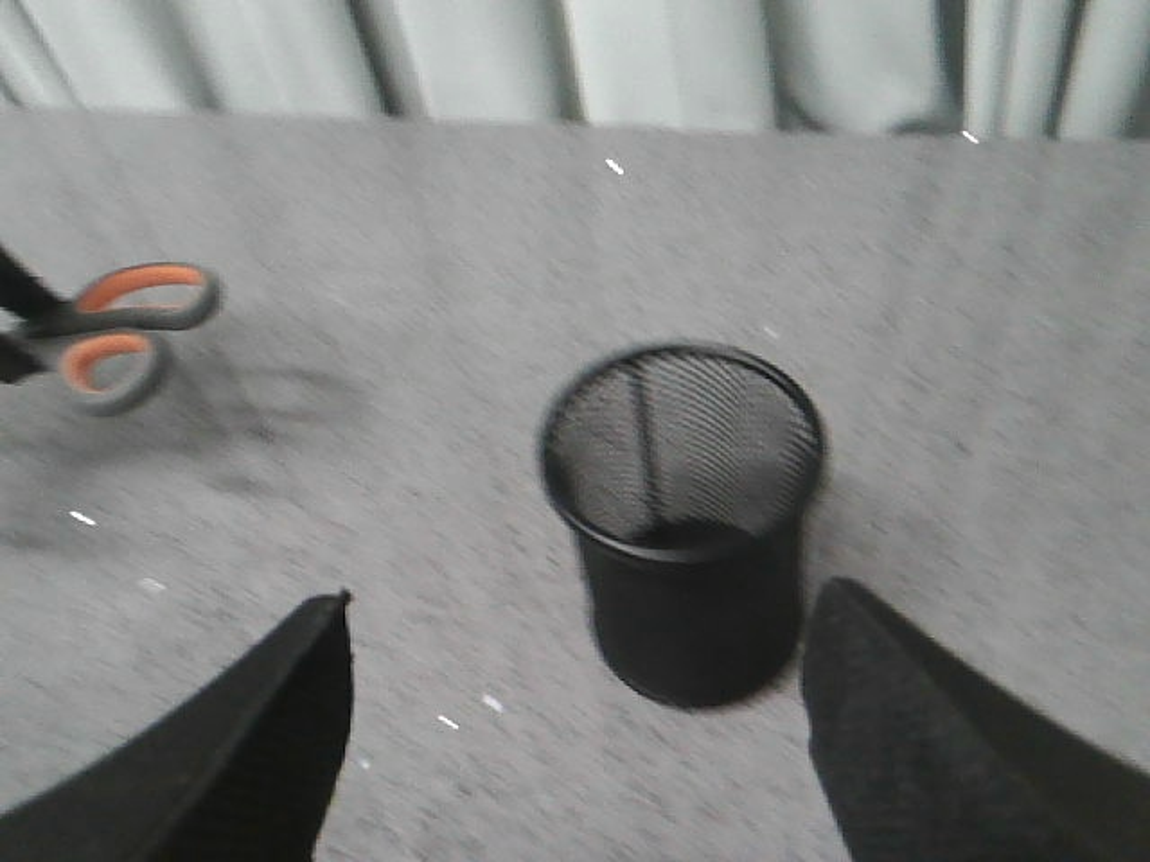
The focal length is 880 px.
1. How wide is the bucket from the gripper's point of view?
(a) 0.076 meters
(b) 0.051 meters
a
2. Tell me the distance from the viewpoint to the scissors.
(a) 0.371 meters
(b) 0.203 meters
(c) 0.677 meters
a
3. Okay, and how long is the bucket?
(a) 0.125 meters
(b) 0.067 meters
a
